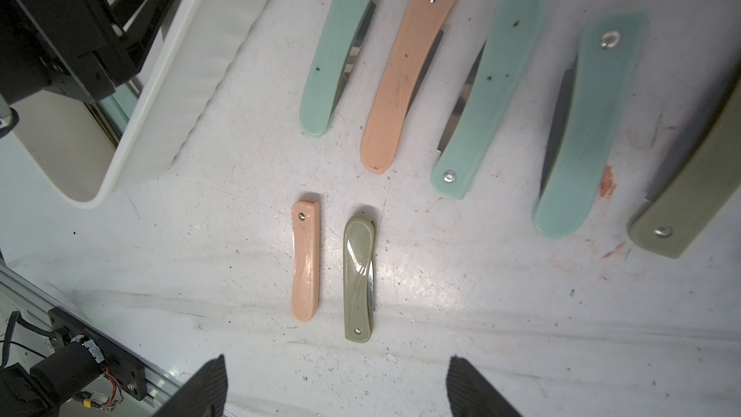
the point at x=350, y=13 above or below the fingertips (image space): above
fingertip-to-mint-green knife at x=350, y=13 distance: 16.6cm
